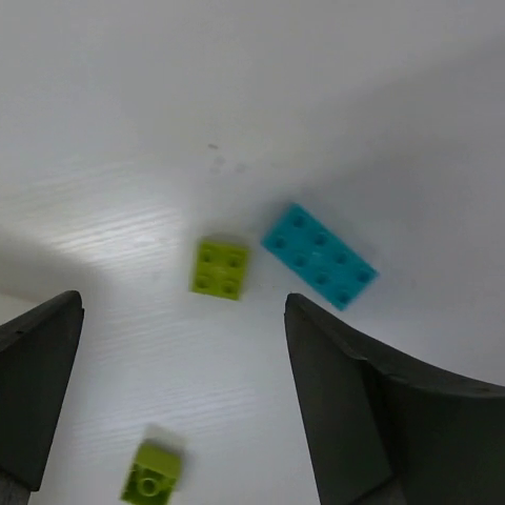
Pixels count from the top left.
From the camera's view, which side of the cyan brick at 320,256, left or right, is nearer to the gripper?
=> left
Suppose a pointer is wrongly resting on the green brick at 220,268 instead of the cyan brick at 320,256. To fix it, should it slide left or right in the picture?
=> right
